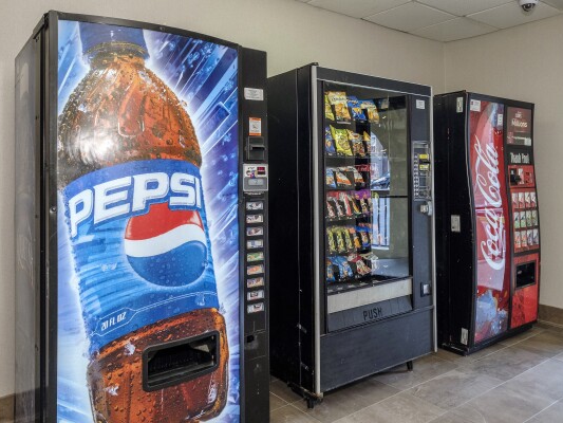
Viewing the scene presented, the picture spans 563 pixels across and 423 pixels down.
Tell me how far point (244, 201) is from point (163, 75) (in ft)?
2.06

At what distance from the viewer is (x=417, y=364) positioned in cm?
327

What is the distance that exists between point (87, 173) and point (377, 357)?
201 centimetres

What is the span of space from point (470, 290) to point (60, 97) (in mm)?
2895

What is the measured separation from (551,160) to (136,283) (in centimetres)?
366

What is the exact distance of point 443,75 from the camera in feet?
15.4

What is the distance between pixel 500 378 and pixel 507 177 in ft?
4.78

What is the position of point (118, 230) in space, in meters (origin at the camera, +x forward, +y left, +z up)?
(1.73, 0.60, -0.07)

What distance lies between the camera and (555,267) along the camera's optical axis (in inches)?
159

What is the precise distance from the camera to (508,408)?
2625mm

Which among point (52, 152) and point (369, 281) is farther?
point (369, 281)

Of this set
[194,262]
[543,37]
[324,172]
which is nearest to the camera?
[194,262]

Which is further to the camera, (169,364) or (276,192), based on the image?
(276,192)

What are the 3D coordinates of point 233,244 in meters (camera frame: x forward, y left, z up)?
(2.04, 0.21, -0.14)

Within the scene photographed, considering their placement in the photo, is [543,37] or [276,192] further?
[543,37]

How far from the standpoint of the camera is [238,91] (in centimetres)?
204

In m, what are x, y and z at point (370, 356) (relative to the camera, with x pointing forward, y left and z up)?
(2.82, -0.52, -0.86)

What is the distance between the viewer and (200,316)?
1.93 metres

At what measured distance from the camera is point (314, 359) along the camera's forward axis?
259cm

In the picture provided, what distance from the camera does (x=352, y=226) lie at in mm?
3019

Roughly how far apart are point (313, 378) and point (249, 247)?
3.08 ft

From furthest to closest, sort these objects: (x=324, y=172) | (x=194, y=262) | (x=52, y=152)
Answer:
(x=324, y=172), (x=194, y=262), (x=52, y=152)

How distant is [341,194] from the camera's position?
2.90 meters
